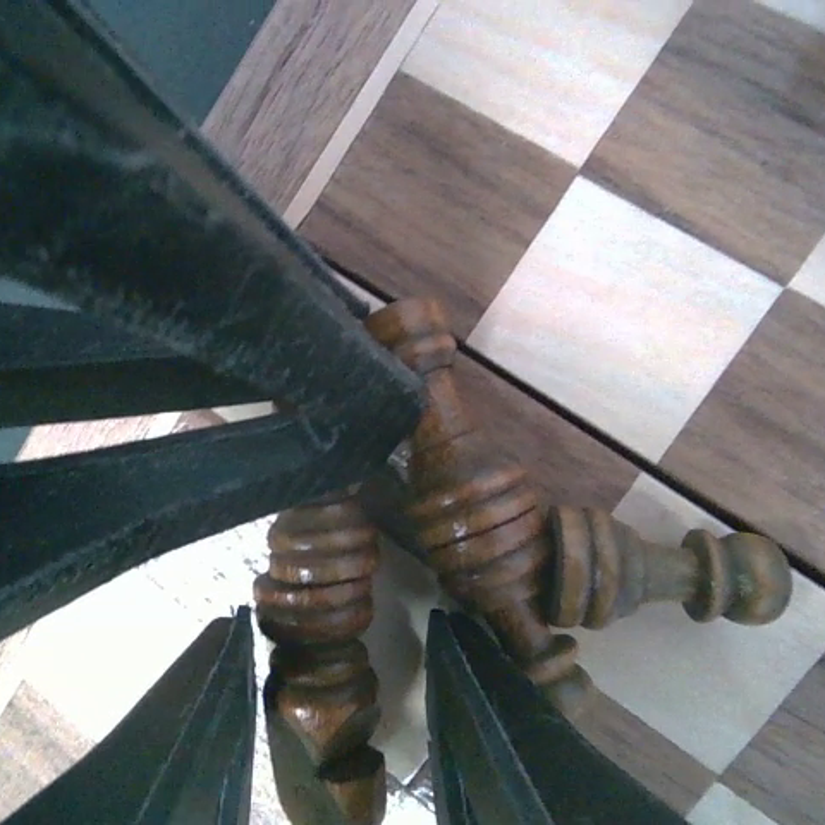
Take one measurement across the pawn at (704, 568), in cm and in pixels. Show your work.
Real size ≈ 2.8 cm
Edge pixels: (554, 568), (788, 568)
Size in pixels = 788 − 554 = 234 px
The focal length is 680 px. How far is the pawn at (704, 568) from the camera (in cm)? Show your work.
Depth = focal length × real size / size in pixels = 680 × 2.8 / 234 = 8.1 cm
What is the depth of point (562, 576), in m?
0.079
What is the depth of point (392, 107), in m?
0.100
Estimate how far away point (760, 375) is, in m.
0.087
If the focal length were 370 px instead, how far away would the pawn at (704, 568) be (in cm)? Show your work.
Depth = focal length × real size / size in pixels = 370 × 2.8 / 234 = 4.4 cm
